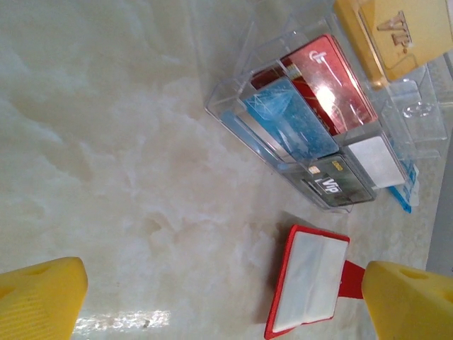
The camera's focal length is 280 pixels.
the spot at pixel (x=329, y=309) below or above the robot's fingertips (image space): Below.
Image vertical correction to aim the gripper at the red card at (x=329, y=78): Up.
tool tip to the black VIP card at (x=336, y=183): 20 centimeters.
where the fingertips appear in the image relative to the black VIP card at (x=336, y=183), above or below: Below.
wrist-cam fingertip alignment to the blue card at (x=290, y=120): 5 centimeters right, then 2 centimeters up.
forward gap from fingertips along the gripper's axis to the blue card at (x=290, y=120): 13 centimeters.
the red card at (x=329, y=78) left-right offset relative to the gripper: 7 centimeters right.
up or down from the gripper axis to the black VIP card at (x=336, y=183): Down.
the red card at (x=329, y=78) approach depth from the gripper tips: 12 centimeters.
